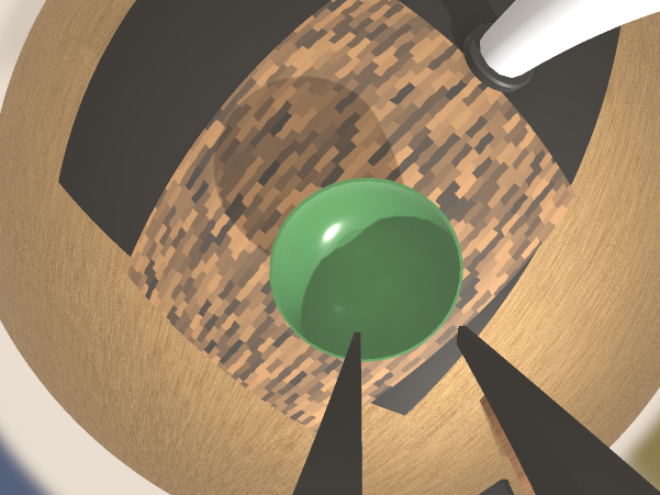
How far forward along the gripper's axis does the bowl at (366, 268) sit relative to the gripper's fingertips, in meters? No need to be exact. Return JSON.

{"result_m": 0.18}

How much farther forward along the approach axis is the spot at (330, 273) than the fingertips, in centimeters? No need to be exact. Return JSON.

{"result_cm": 18}

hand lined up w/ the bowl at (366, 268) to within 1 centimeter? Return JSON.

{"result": false}

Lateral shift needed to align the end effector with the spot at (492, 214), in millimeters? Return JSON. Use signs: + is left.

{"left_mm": -132}

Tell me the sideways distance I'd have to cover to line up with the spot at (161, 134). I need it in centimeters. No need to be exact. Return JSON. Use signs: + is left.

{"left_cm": 28}

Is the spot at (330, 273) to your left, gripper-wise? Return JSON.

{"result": true}

